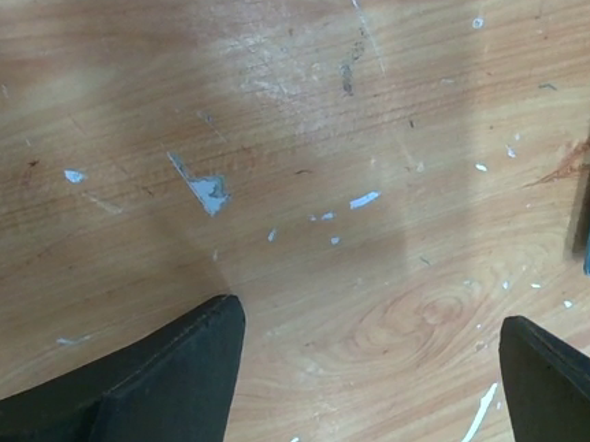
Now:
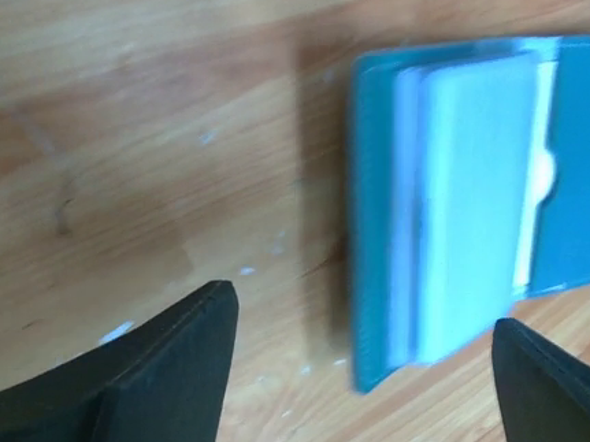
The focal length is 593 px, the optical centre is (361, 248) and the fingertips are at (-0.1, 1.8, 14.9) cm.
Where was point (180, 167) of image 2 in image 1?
[452, 47]
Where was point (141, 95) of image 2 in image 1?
out of view
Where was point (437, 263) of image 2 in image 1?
out of view
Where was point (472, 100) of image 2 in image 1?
out of view
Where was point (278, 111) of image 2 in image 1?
[543, 9]
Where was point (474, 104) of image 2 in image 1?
out of view
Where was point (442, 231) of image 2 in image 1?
out of view
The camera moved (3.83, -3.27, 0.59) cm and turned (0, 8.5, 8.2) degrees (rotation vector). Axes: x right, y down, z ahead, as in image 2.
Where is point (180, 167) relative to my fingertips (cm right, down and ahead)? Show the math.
In image 1: (452, 47)
Lens distortion: small
Corrected for the turn = (452, 47) rotated by (0, -8.5, -8.2) degrees = (334, 44)
Shift in x = 334 - 180 = 154 px
Pixels from centre = 334 - 361 = -27 px
Depth = (focal length × move right - pixels from centre × move ahead) / shift = (593 × 3.83 - (-27) × 0.59) / 154 = (2271.19 - (-15.93)) / 154 = 2287.12 / 154 = 14.9 cm
Right of the camera = (x - centre x) × depth / focal length = (180 - 361) × 14.9 / 593 = -4.5 cm
Down from the camera = (y - centre y) × depth / focal length = (167 - 248) × 14.9 / 593 = -2.0 cm
From the fingertips = (right, down, depth) - fingertips = (-4.5, -2.0, 14.9) - (-0.1, 1.8, 14.9) = (-4.4, -3.8, 0.0) cm
If I closed now, would that point be between the fingertips? no
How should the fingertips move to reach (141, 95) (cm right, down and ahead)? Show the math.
In image 1: out of view, so can't triangulate
Estimated depth ≈ 13.5 cm
Right of the camera = (x - centre x) × depth / focal length = (141 - 361) × 13.5 / 593 = -5.0 cm
Down from the camera = (y - centre y) × depth / focal length = (95 - 248) × 13.5 / 593 = -3.5 cm
From the fingertips = (right, down, depth) - fingertips = (-5.0, -3.5, 13.5) - (-0.1, 1.8, 14.9) = (-4.9, -5.3, -1.4) cm
If I closed now, would that point be between the fingertips? no
